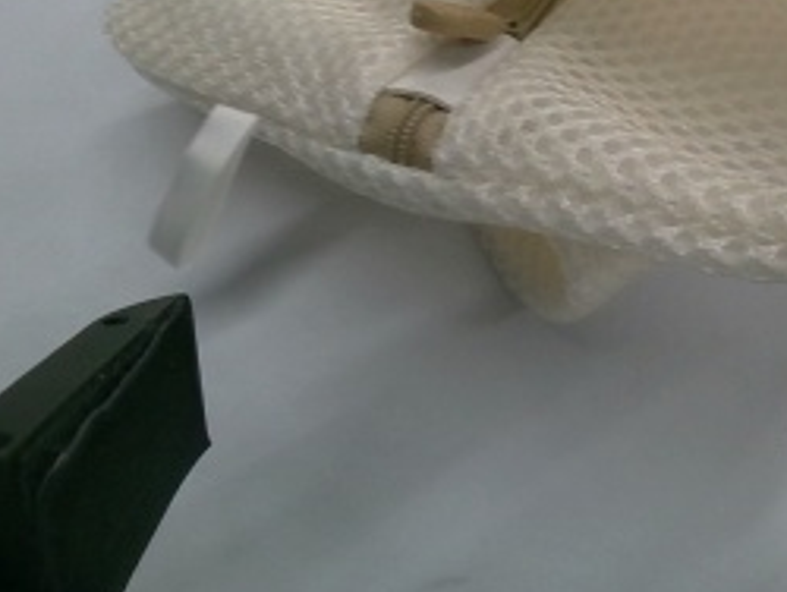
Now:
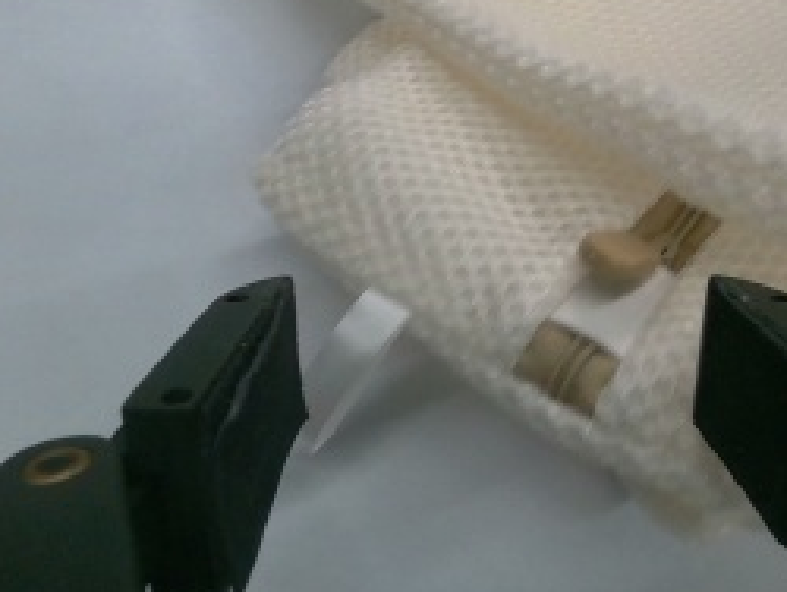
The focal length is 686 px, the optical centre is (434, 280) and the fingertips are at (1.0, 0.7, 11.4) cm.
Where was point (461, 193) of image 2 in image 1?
out of view
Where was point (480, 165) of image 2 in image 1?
out of view
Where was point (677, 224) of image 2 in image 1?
[531, 6]
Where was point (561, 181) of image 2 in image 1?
out of view
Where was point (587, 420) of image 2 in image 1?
[428, 171]
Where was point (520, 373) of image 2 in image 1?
[364, 146]
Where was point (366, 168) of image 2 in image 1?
out of view
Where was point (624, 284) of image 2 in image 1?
[469, 54]
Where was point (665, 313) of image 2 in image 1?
[510, 69]
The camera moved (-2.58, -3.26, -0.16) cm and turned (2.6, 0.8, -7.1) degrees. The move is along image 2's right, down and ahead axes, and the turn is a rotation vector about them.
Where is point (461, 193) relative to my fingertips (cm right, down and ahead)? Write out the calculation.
In image 1: out of view, so can't triangulate
Depth by eye ≈ 12.6 cm
Right of the camera = (x − centre x) × depth ÷ focal length = (461 − 434) × 12.6 ÷ 686 = 0.5 cm
Down from the camera = (y − centre y) × depth ÷ focal length = (193 − 280) × 12.6 ÷ 686 = -1.6 cm
From the fingertips = (right, down, depth) − fingertips = (0.5, -1.6, 12.6) − (1.0, 0.7, 11.4) = (-0.5, -2.3, 1.2) cm
If I closed now, would that point be between the fingertips? no
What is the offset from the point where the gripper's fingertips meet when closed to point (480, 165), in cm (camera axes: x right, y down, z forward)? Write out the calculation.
In image 1: out of view, so can't triangulate
Depth by eye ≈ 13.3 cm
Right of the camera = (x − centre x) × depth ÷ focal length = (480 − 434) × 13.3 ÷ 686 = 0.9 cm
Down from the camera = (y − centre y) × depth ÷ focal length = (165 − 280) × 13.3 ÷ 686 = -2.2 cm
From the fingertips = (right, down, depth) − fingertips = (0.9, -2.2, 13.3) − (1.0, 0.7, 11.4) = (-0.1, -2.9, 1.9) cm
If I closed now, would that point be between the fingertips? no
